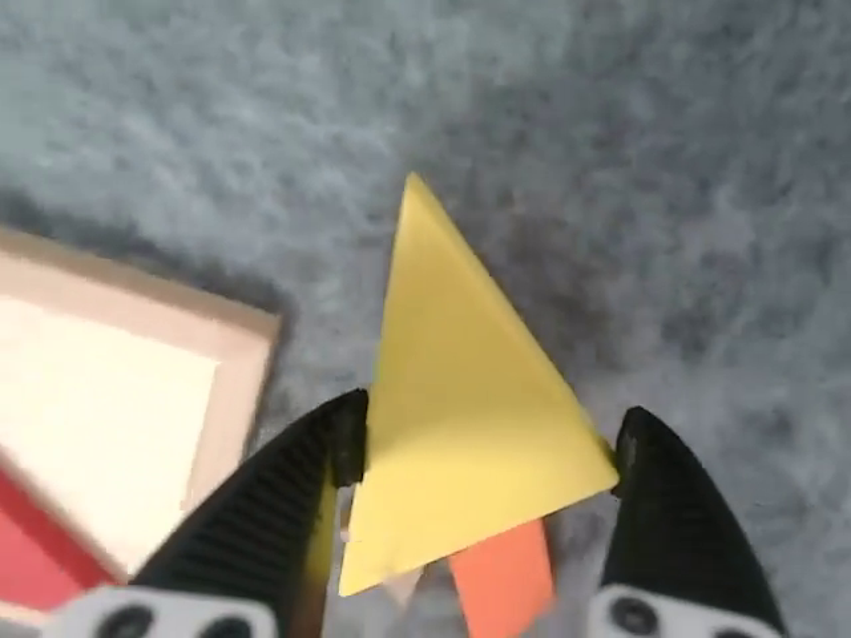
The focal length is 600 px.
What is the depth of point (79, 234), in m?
0.119
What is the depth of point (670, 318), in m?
0.125
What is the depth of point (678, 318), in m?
0.124
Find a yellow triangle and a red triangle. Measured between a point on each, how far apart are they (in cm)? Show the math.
Yellow triangle: pixel (483, 441), depth ~ 11.3 cm
Red triangle: pixel (48, 568), depth ~ 15.4 cm
Gap across the image ~ 11.6 cm
Depth gap = 15.4 - 11.3 = 4.1 cm
Straight-line distance = sqrt(gap across the image**2 + depth gap**2) = sqrt(11.6**2 + 4.1**2) = 12.3 cm
